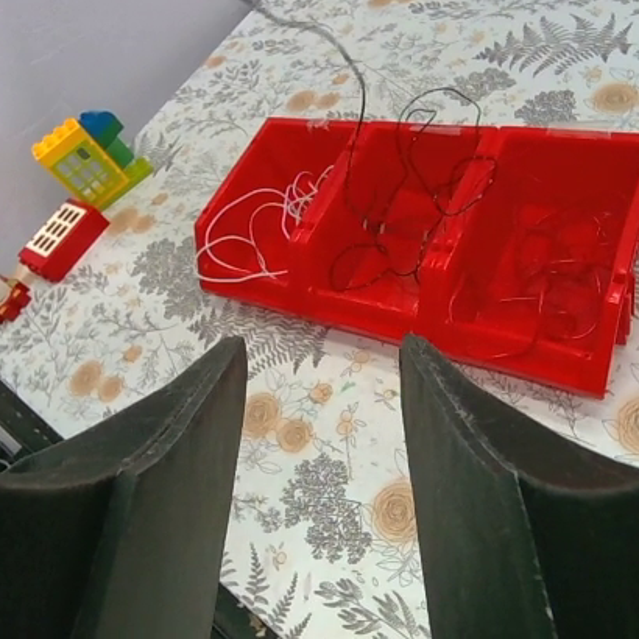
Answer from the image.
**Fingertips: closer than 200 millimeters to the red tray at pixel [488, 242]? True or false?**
false

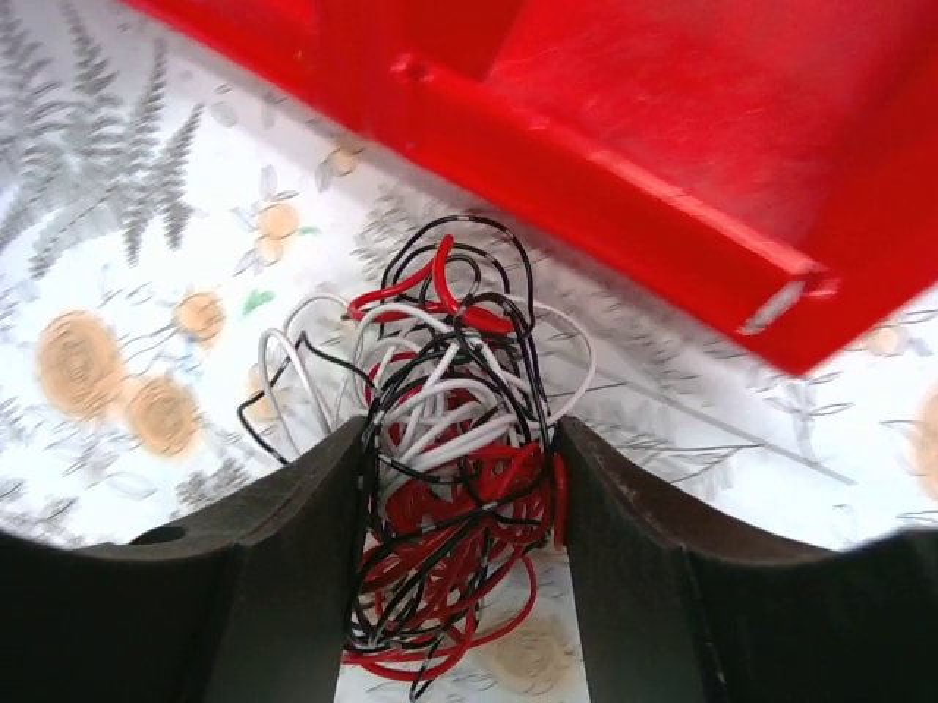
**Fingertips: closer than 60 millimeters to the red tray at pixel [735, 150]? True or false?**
false

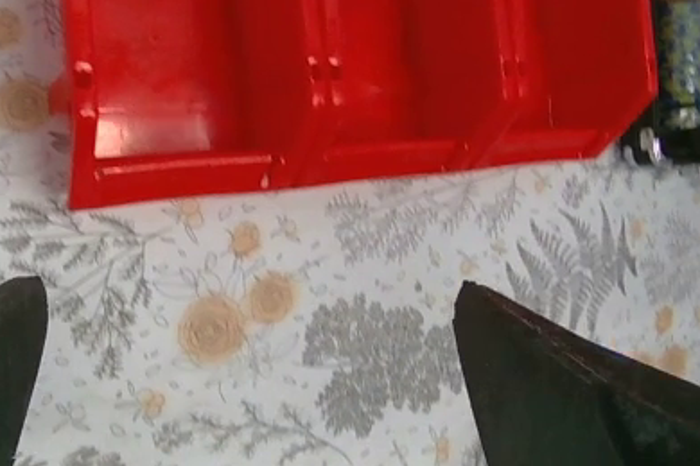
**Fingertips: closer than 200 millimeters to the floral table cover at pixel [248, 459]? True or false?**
false

